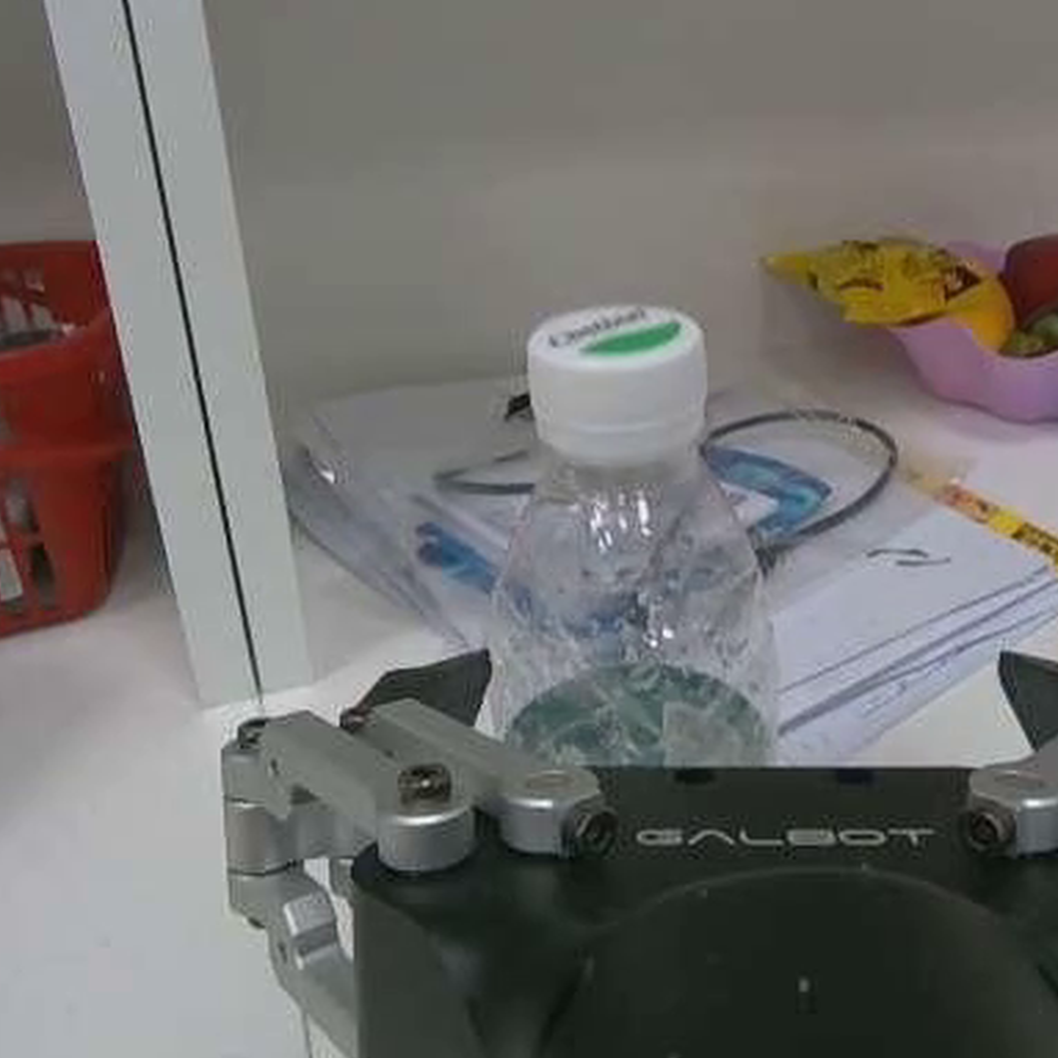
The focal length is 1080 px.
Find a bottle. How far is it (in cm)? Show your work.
Pixel: (631, 570)
Opposite edges: (512, 534), (747, 534)
Span in the image = 747 - 512 = 235 px
True span: about 4.8 cm
Distance = focal length * true span / span in the image = 1080 * 4.8 / 235 = 22.1 cm
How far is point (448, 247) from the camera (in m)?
0.565
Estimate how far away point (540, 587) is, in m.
0.214
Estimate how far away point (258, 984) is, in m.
0.262
